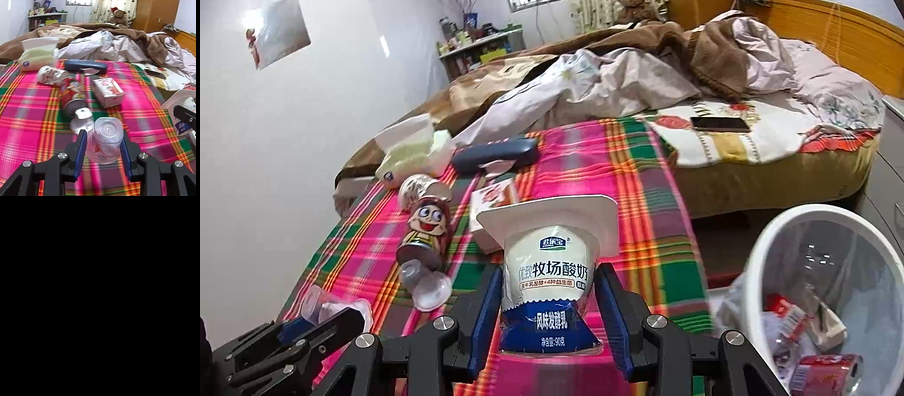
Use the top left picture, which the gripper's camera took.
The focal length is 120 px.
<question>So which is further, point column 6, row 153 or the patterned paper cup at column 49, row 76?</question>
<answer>That would be the patterned paper cup at column 49, row 76.</answer>
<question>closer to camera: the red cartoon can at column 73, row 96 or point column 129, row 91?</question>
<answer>The red cartoon can at column 73, row 96 is nearer the lens.</answer>
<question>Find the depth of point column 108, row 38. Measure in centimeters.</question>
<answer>About 71.2cm.</answer>
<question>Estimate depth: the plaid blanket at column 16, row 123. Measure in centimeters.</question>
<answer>Close to 20.4cm.</answer>
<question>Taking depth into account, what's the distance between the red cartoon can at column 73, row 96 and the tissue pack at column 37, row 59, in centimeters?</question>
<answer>Close to 22.9cm.</answer>
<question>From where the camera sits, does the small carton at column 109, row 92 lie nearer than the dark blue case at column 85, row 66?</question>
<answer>yep</answer>
